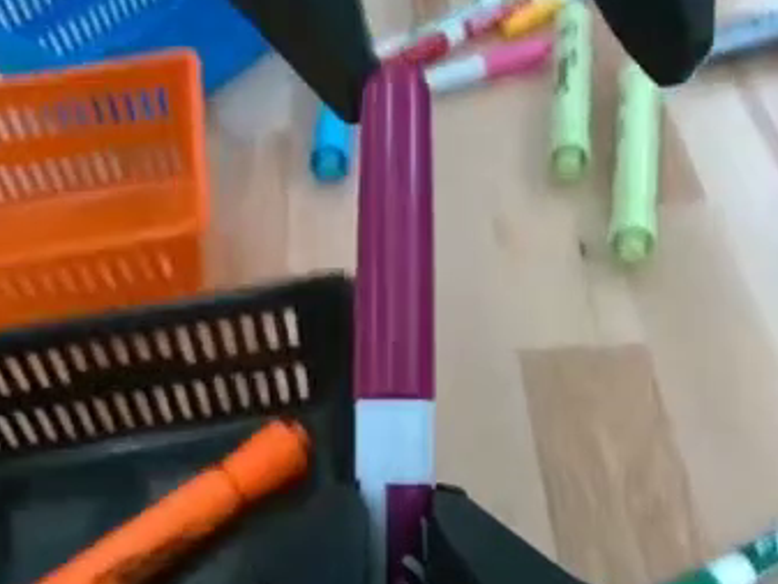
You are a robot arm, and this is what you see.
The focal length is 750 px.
Taking its longest dimension, the purple cap seen at (395, 201) measures about 4.6 centimeters.
In the depth comparison of the purple cap seen at (395, 201) and the pink cap seen at (513, 56), the closer one is the purple cap.
Measured from the camera, the blue marker seen at (333, 158) is 33.2 centimeters away.
